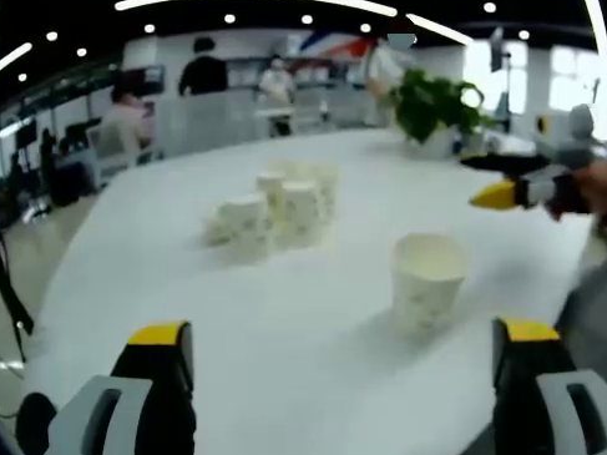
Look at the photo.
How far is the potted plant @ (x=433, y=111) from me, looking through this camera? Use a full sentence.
The estimated depth of the potted plant @ (x=433, y=111) from the camera is 26.6 inches.
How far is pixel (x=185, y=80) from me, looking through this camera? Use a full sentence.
The estimated depth of pixel (x=185, y=80) from the camera is 79.6 inches.
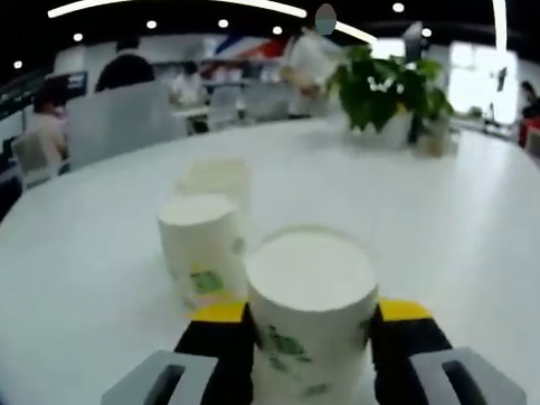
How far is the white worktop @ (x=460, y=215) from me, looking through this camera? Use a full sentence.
The estimated depth of the white worktop @ (x=460, y=215) from the camera is 10.1 inches.
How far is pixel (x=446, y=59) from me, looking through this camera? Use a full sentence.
The estimated depth of pixel (x=446, y=59) from the camera is 131.6 inches.
